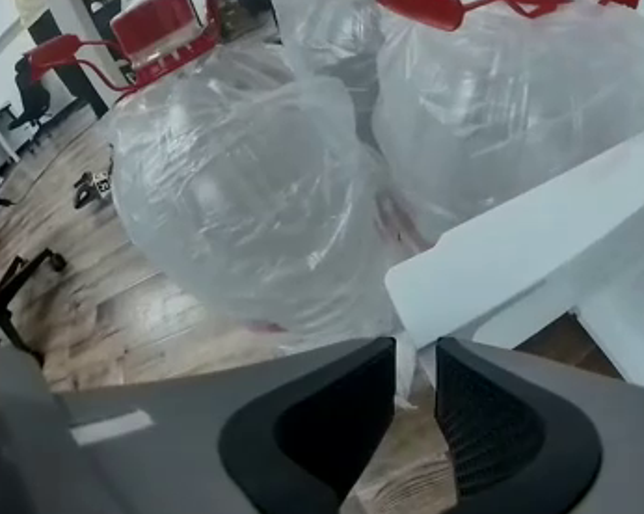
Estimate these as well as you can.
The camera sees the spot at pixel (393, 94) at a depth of 0.18 metres.
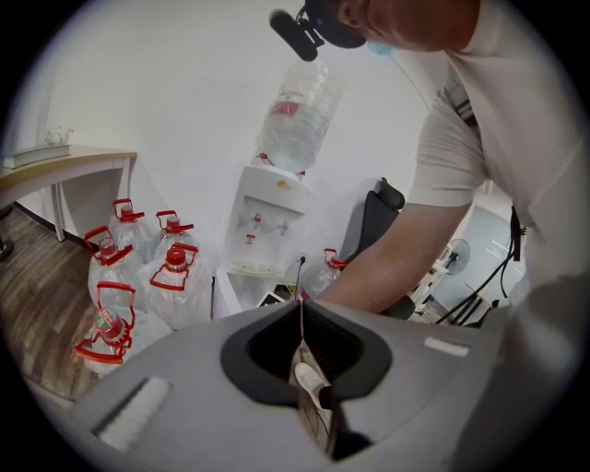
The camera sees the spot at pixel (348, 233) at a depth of 0.98 metres.
